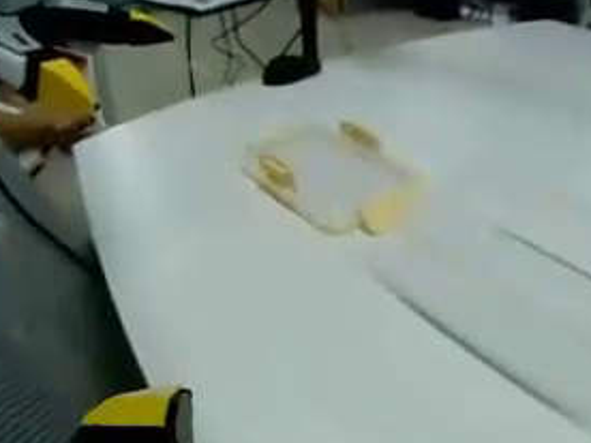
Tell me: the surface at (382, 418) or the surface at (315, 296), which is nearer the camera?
the surface at (382, 418)
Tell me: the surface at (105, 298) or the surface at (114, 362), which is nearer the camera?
the surface at (114, 362)
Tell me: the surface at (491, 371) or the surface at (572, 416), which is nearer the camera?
the surface at (572, 416)
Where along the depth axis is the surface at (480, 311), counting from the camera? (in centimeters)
approximately 26.7 cm
